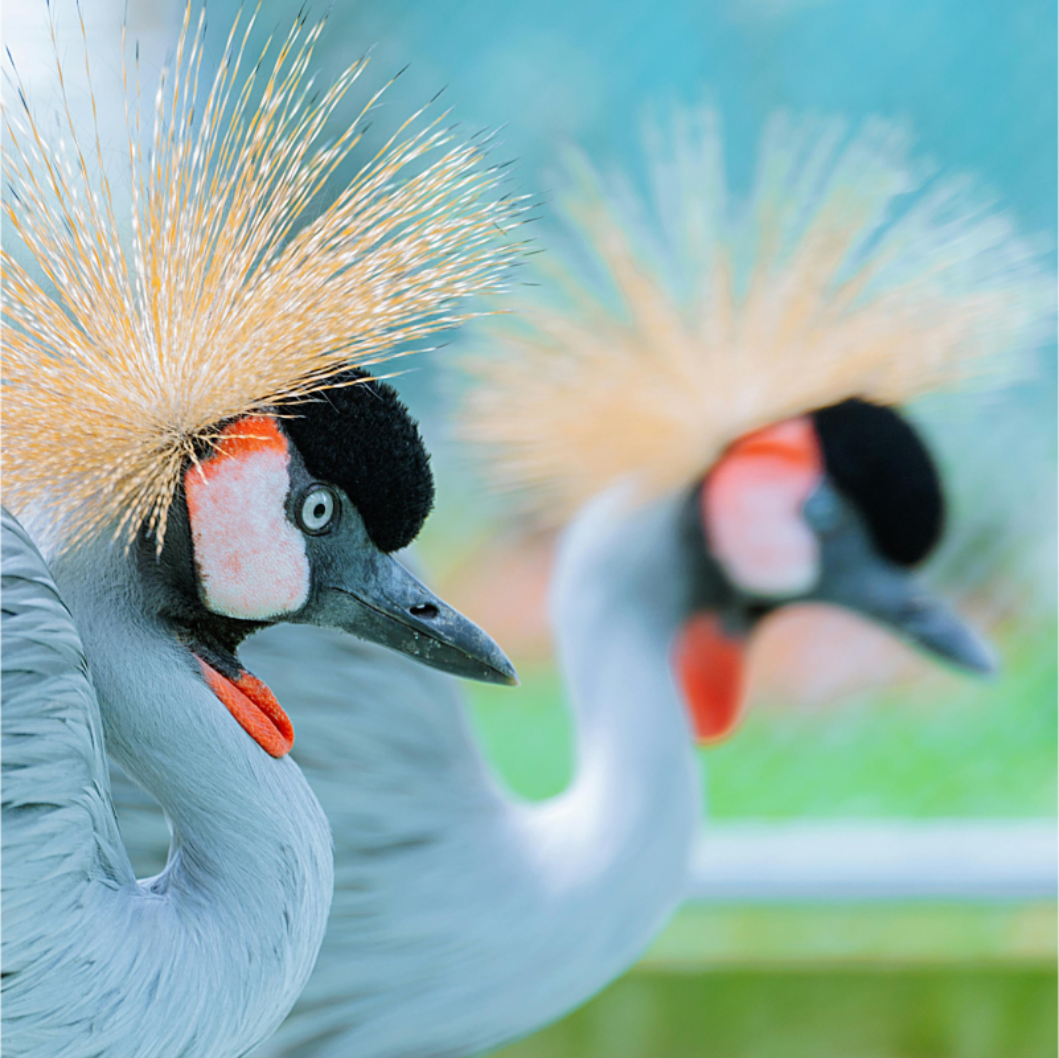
the blurred crane @ (651,571) camera range: 55.5cm
